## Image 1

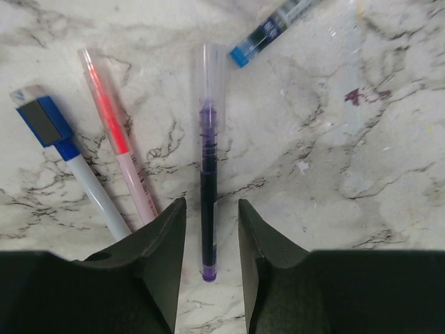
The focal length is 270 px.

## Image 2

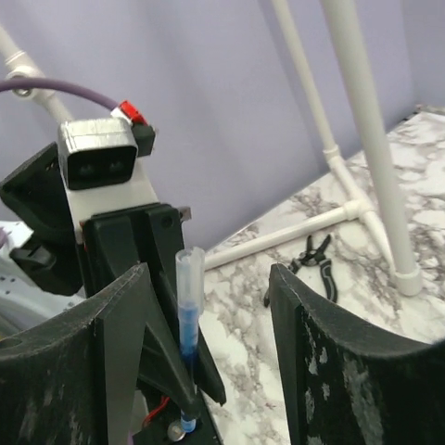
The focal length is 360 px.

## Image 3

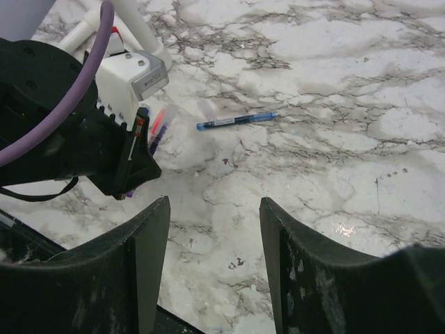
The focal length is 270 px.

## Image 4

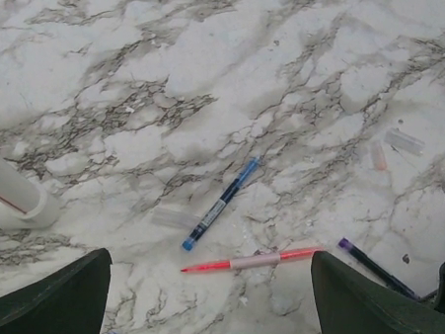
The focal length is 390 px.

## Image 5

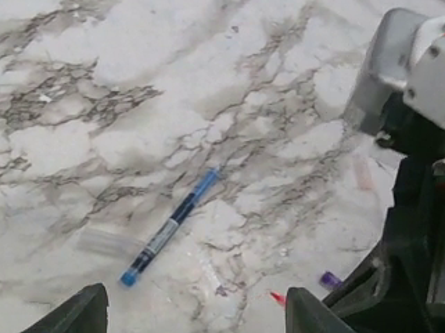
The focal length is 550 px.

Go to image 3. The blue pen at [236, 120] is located 262 millimeters from the end effector's fingertips.
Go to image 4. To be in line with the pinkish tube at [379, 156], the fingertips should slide 171 millimeters to the right.
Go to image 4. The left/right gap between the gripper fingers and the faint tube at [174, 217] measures 44 millimeters to the left.
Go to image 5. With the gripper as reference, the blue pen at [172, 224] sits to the left.
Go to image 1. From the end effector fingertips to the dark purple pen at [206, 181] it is 13 millimeters.
